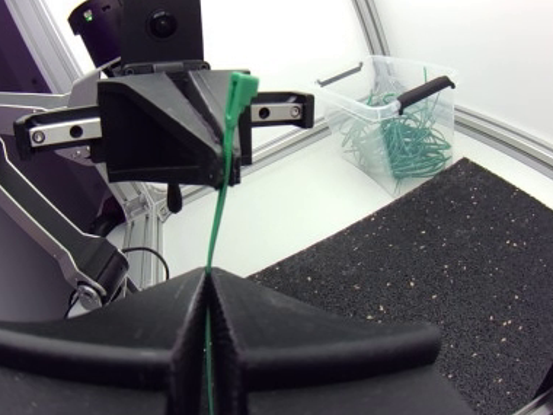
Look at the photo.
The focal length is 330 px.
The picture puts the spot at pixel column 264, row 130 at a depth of 80.8 cm.
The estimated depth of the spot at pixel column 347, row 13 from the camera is 72.9 cm.
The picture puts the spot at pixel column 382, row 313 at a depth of 36.9 cm.
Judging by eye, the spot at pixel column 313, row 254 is 49.2 cm from the camera.
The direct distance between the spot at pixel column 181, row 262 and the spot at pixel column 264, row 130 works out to 39.0 cm.
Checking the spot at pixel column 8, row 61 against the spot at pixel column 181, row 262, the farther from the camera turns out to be the spot at pixel column 8, row 61.
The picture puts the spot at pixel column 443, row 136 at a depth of 51.1 cm.
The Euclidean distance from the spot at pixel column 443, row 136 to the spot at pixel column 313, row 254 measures 30.0 cm.
